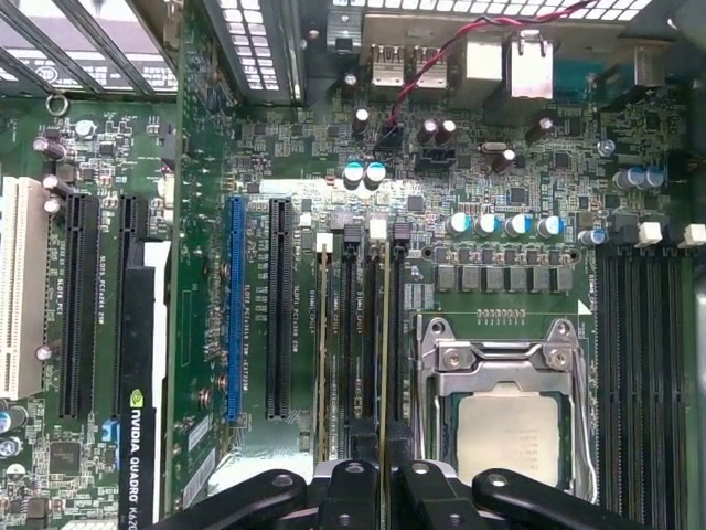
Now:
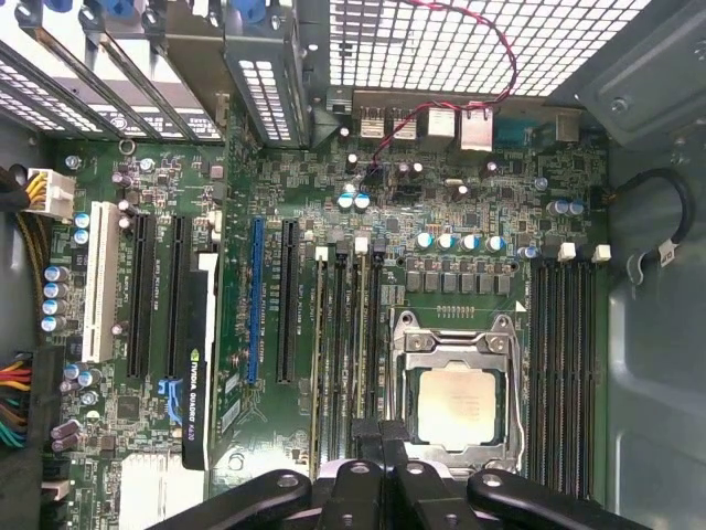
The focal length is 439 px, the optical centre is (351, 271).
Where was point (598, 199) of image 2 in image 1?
[680, 166]
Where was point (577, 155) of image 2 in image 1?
[650, 110]
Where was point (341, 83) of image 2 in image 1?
[348, 4]
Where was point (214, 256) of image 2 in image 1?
[166, 246]
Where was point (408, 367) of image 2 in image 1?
[443, 392]
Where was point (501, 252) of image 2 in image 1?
[558, 237]
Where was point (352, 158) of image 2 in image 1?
[362, 114]
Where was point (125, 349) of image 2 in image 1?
[58, 379]
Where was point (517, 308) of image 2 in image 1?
[580, 310]
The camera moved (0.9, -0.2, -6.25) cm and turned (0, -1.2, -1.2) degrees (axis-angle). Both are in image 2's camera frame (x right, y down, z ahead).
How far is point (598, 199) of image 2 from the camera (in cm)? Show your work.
Same point in image 1: (680, 166)
Lens distortion: small
Corrected for the turn = (680, 166) rotated by (0, 1.2, 1.2) degrees = (697, 171)
Disparity in x = 697 − 598 = 99 px
Pixels from centre = 697 − 351 = 346 px
Depth = (focal length × move right − pixels from centre × move ahead) / disparity = (439 × 0.9 − 346 × (-6.25)) / 99 = (395.1 − (-2162.5)) / 99 = 2557.6 / 99 = 25.8 cm
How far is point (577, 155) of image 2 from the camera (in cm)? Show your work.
Same point in image 1: (650, 110)
Lens distortion: small
Corrected for the turn = (650, 110) rotated by (0, 1.2, 1.2) degrees = (667, 114)
Disparity in x = 667 − 577 = 90 px
Pixels from centre = 667 − 351 = 316 px
Depth = (focal length × move right − pixels from centre × move ahead) / disparity = (439 × 0.9 − 316 × (-6.25)) / 90 = (395.1 − (-1975)) / 90 = 2370.1 / 90 = 26.3 cm
